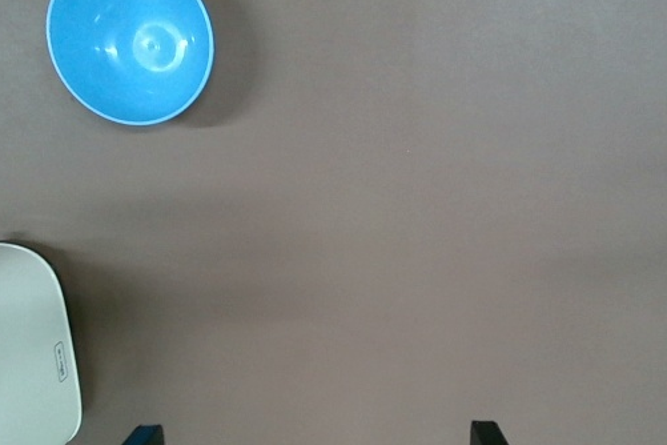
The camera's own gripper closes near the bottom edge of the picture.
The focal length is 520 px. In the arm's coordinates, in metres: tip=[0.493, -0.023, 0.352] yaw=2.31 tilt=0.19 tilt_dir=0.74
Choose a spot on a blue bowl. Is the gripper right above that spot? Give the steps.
Blue bowl: at (128, 21)
Spot straight below the gripper: (341, 199)
Error right in the picture: about -0.184 m
Error up in the picture: about 0.166 m
Picture right, in the arm's axes = (cos(yaw), sin(yaw)) = (cos(2.31), sin(2.31)) = (-0.674, 0.739)
Picture up, in the arm's axes = (-sin(yaw), cos(yaw)) = (-0.739, -0.674)
Move = error right * picture right + error up * picture up = -0.184 * (-0.674, 0.739) + 0.166 * (-0.739, -0.674) = (0.001, -0.248) m
Goal = tip + move = (0.493, -0.023) + (0.001, -0.248) = (0.494, -0.271) m
Distance to move = sqrt(0.001^2 + (-0.248)^2) = 0.248 m
Lined up (within 0.02 m)? 0.248 >= 0.02, so no
